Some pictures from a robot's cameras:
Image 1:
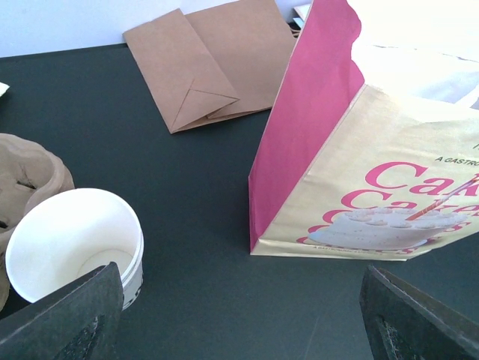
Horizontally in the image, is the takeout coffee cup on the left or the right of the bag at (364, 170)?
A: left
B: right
A
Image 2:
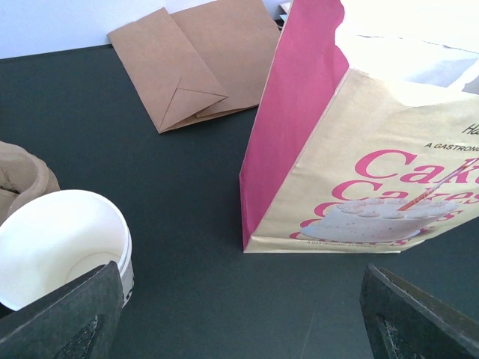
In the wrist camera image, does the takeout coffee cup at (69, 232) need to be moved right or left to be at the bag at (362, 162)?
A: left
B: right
B
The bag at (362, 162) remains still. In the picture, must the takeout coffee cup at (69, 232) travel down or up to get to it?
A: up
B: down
A
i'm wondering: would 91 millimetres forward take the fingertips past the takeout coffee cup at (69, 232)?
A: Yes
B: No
B
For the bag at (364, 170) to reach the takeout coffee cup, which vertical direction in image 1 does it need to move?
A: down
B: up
A
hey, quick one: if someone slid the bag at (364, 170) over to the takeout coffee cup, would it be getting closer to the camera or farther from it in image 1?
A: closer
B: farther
B
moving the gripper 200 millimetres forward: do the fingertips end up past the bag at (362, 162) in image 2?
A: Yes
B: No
A
